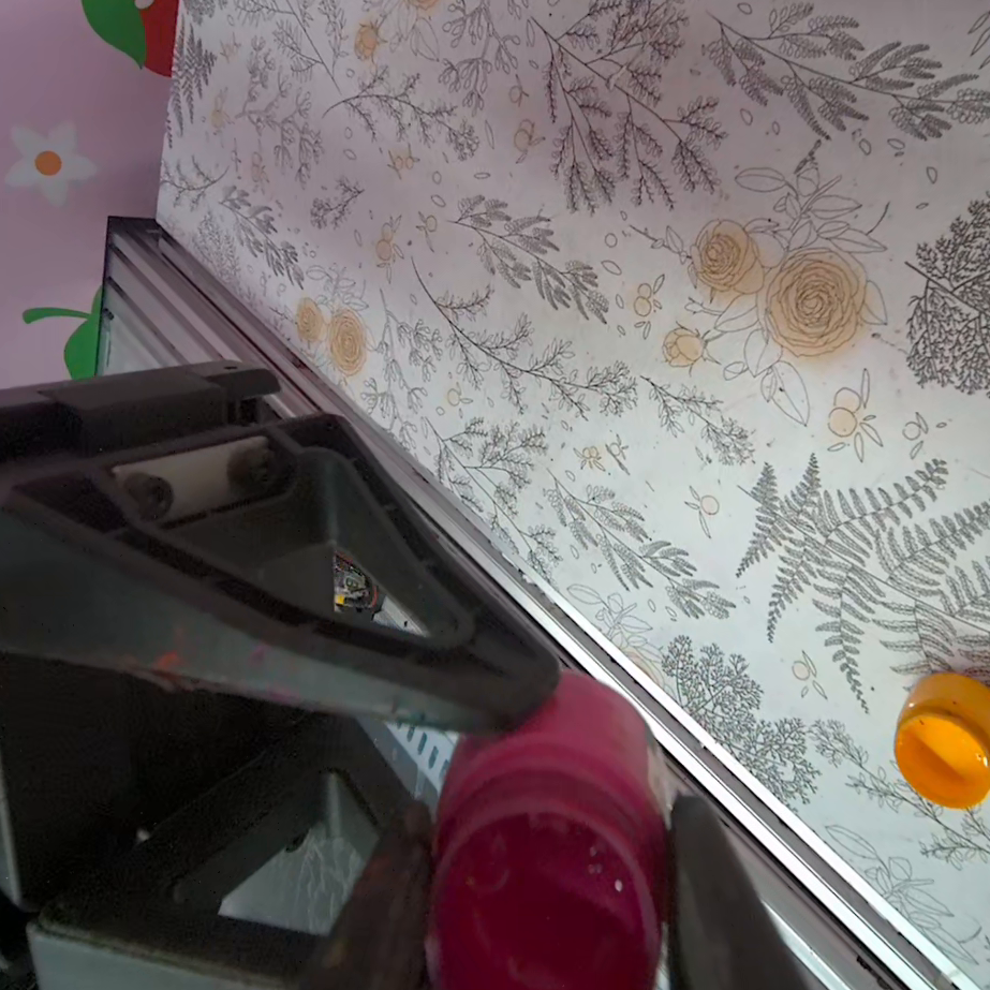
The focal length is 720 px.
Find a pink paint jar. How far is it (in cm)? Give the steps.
Location: (548, 888)
Endpoints: (434, 869), (666, 887)
Size in pixels = √((666 − 434)² + (887 − 869)²) = 233 px
Physical size ≈ 2.6 cm
Depth = focal length × physical size / size in pixels = 720 × 2.6 / 233 = 8.0 cm
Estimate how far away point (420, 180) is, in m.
0.400
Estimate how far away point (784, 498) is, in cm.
29.8
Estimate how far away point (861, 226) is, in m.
0.265
